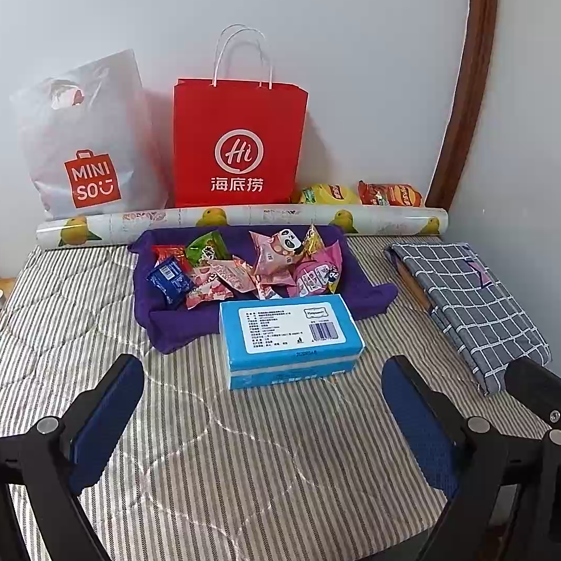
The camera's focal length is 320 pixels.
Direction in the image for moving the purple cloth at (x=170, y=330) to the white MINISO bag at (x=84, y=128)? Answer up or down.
up
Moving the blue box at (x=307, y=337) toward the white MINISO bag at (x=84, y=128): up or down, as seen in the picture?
up
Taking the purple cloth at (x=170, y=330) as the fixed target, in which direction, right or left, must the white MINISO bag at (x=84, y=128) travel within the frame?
right
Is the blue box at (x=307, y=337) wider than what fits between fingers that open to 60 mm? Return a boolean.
true
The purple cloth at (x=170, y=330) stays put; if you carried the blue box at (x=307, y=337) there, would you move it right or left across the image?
left
